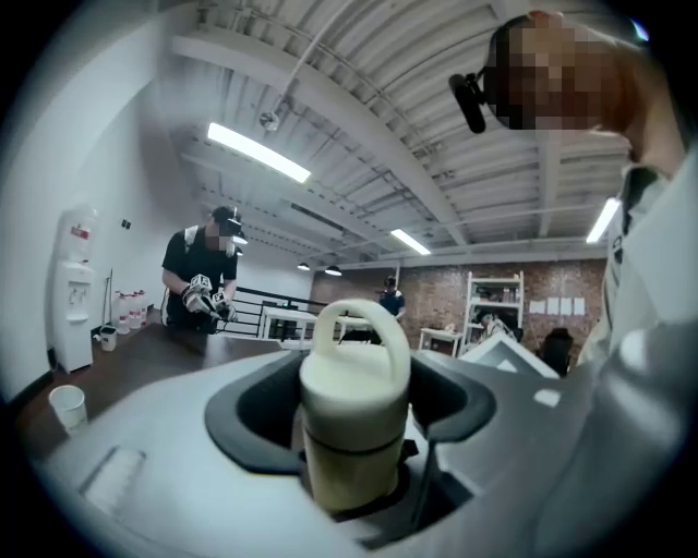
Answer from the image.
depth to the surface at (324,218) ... 3.3 metres
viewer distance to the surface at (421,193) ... 1.8 metres
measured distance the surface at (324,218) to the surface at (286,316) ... 2.1 metres
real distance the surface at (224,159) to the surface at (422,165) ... 2.7 metres
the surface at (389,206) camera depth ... 2.8 metres
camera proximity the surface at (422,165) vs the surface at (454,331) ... The surface at (422,165)
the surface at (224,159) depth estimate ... 1.7 metres
